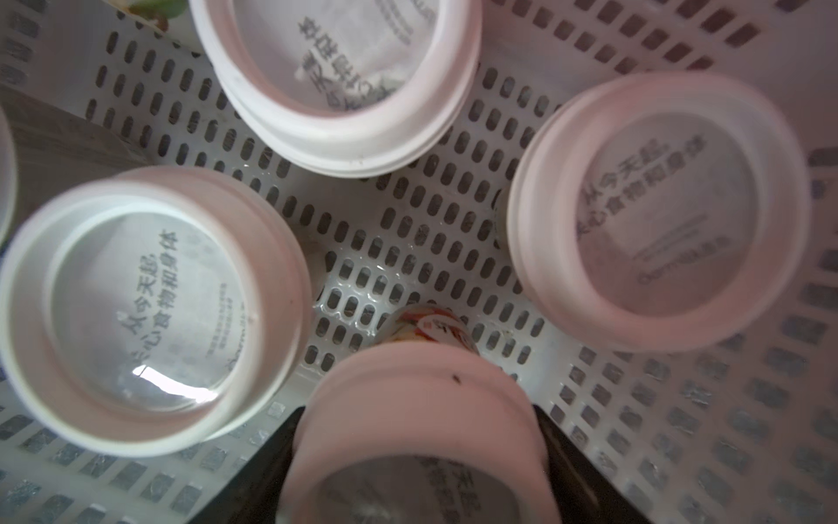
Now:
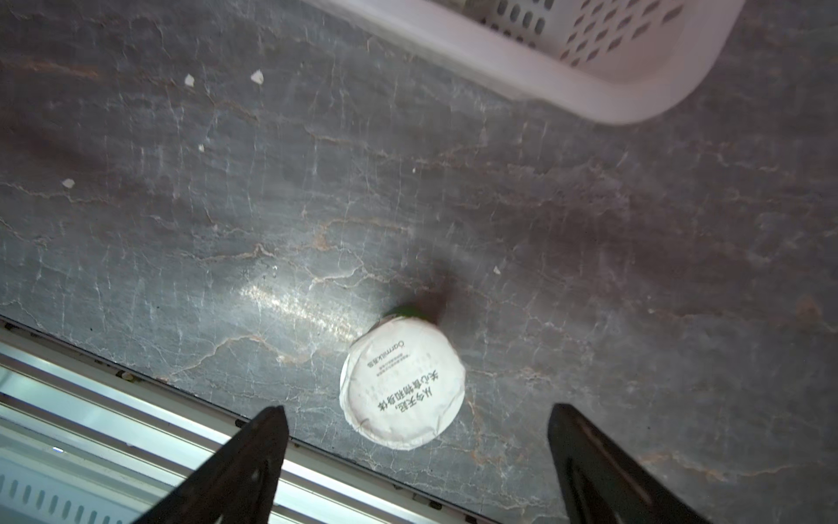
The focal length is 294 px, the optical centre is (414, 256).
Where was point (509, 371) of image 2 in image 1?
out of view
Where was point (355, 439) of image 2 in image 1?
out of view
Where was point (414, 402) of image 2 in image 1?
out of view
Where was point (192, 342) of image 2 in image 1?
out of view
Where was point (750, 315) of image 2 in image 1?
out of view
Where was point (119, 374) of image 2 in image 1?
out of view
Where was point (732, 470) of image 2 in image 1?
out of view
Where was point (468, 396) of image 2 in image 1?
out of view
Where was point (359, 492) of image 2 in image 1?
out of view
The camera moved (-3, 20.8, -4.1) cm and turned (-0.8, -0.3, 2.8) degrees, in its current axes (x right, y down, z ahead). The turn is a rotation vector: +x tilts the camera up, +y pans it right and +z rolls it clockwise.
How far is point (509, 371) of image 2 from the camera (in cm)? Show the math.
Match in image 1: out of view, so can't triangulate
Estimated depth: about 23.9 cm
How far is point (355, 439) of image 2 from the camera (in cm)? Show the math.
Match in image 1: out of view, so can't triangulate
Estimated depth: about 24.4 cm
